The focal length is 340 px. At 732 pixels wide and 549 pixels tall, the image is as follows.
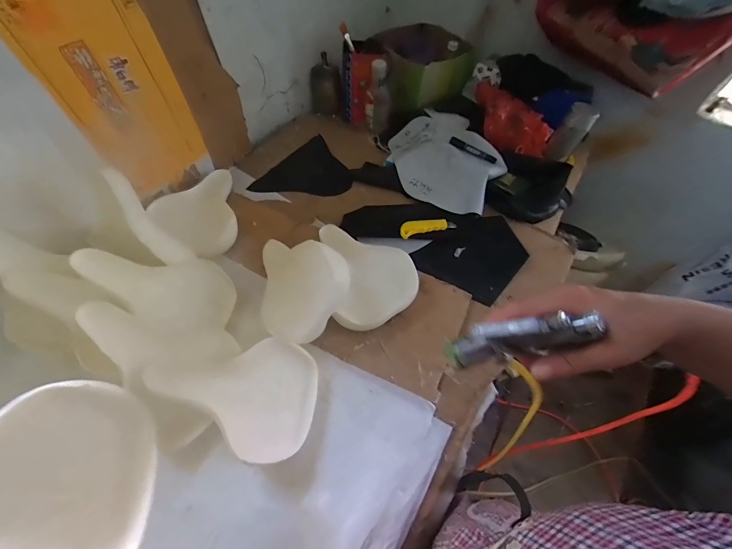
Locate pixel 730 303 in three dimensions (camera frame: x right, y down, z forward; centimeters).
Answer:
(124.4, 9.9, 116.3)

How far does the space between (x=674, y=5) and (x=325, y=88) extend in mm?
828

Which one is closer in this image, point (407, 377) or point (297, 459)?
point (297, 459)

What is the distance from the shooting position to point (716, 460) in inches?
47.07

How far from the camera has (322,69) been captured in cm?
101.0

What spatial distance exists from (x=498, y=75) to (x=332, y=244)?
0.714 meters

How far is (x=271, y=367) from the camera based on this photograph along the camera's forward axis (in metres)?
0.578

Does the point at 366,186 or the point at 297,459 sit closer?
the point at 297,459

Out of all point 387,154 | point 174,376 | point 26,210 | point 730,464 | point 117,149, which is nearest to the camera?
point 174,376

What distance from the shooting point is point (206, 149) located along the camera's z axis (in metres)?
0.815

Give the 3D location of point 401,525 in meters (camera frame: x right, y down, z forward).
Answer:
(0.054, 0.381, 0.517)

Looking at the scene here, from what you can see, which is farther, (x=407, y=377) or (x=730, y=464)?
(x=730, y=464)

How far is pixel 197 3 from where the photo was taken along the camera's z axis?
2.184 ft

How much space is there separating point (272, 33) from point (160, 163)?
0.439 meters

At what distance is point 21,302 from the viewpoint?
549mm

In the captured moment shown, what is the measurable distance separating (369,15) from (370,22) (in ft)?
0.065

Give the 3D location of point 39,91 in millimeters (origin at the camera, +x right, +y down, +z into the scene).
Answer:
(-517, -290, 539)

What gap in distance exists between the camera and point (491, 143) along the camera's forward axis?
3.066 feet

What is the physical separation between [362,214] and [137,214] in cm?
42.7

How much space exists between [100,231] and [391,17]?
110.2 cm

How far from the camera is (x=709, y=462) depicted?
3.965 ft

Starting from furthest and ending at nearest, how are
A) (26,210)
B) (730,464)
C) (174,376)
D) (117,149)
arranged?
(730,464) → (117,149) → (26,210) → (174,376)

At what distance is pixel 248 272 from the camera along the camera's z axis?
0.723 metres
